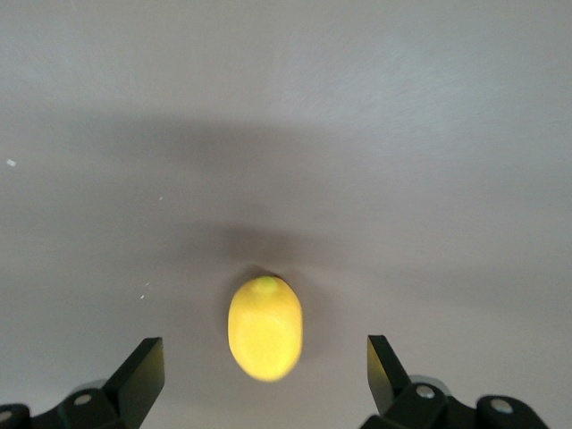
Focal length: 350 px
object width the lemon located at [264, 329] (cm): 6
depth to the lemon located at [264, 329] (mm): 260
